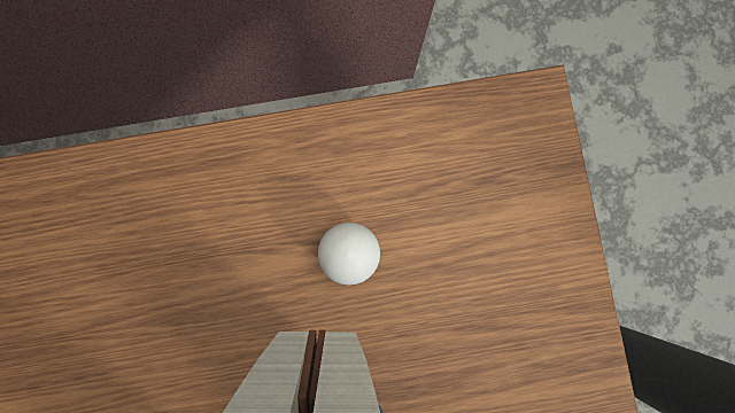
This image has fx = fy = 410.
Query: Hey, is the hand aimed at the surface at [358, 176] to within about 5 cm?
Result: Yes.
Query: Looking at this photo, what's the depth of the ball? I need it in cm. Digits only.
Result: 26.3
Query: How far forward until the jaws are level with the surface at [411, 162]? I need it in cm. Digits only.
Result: 21.7
